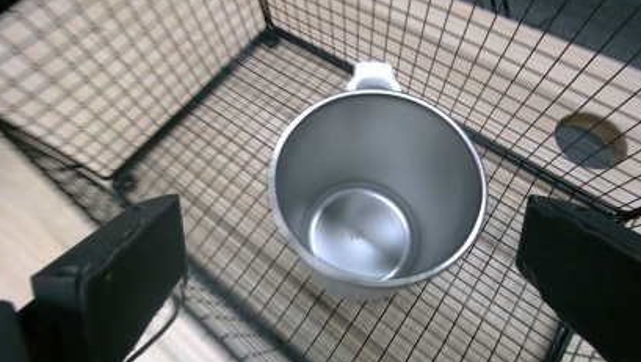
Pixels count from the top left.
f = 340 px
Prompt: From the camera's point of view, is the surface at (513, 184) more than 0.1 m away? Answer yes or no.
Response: Yes.

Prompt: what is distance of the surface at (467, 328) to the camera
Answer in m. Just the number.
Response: 0.211

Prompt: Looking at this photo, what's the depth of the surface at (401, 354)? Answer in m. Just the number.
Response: 0.207

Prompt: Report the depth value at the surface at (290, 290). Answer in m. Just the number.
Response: 0.228

